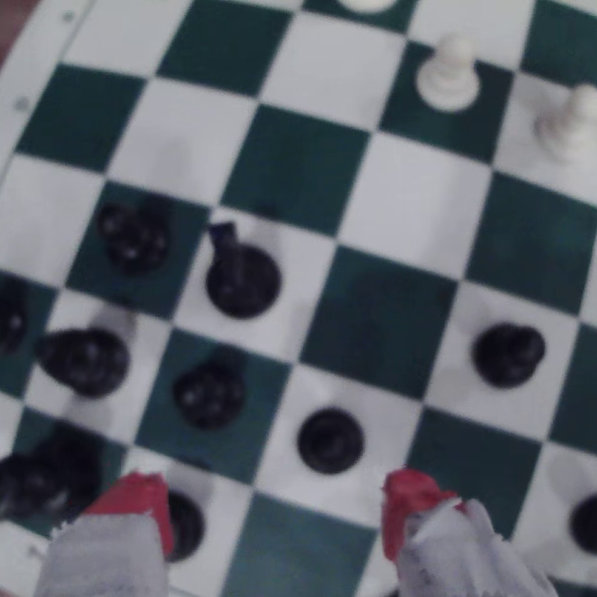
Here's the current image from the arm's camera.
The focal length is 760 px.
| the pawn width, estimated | 17 millimetres |
